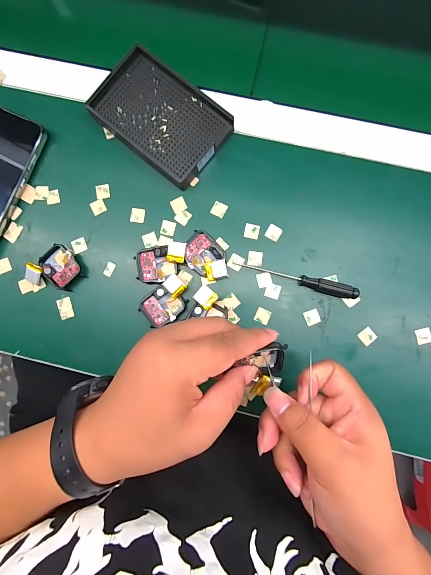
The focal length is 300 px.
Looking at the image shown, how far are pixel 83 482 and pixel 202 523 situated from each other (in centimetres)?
10.1

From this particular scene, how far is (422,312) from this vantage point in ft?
1.037

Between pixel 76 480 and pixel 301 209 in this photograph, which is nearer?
pixel 76 480

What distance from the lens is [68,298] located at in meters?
0.329

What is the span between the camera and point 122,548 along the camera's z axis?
185mm

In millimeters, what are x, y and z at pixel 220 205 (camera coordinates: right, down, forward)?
(5, -92, 328)

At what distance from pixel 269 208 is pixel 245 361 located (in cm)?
17.8

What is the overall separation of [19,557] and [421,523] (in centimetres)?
122.6

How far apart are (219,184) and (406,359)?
0.900 feet

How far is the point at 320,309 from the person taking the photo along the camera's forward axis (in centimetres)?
32.0

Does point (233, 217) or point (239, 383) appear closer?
point (239, 383)

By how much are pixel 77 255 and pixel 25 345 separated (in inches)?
4.64

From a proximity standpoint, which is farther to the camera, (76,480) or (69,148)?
(69,148)

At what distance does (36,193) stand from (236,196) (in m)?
0.230

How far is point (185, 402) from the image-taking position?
18.2 centimetres

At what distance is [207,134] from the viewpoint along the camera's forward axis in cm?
32.0

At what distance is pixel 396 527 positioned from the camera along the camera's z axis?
199 mm

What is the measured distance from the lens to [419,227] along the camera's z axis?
32.3 centimetres

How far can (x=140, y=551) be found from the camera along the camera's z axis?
0.612ft

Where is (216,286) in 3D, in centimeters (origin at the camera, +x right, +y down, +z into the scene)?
(0.1, -0.2, 32.6)

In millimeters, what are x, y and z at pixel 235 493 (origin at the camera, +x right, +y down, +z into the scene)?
(17, 178, 256)
